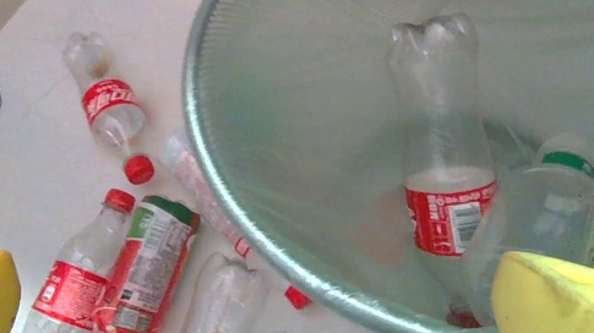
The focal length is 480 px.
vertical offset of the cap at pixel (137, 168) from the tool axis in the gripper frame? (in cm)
It's 21.3 cm down.
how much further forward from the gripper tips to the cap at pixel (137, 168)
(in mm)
348 mm from the fingertips.
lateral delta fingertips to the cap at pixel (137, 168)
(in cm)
Looks like 12.0 cm to the left.
